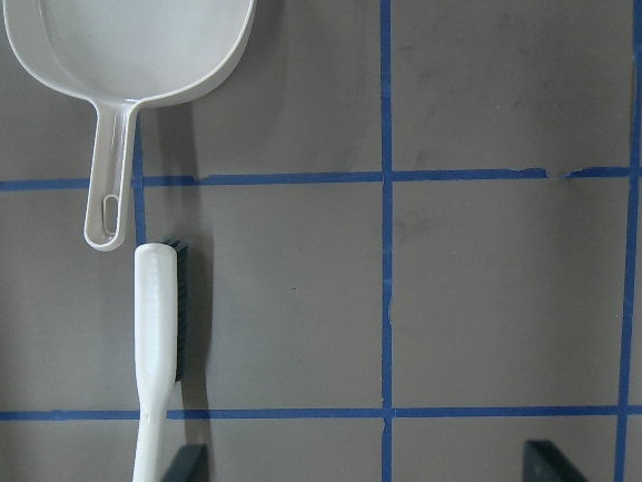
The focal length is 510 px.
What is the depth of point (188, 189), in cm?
50.4
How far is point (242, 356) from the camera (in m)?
0.52
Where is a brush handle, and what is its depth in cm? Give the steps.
Location: (156, 258)
Endpoints: (136, 376), (174, 377)
Size in the image = sqrt((174 - 136)^2 + (377 - 376)^2) = 38 px
Actual size ≈ 3.4 cm
Distance = focal length * actual size / size in the image = 510 * 3.4 / 38 = 45.6 cm
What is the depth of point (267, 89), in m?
0.49
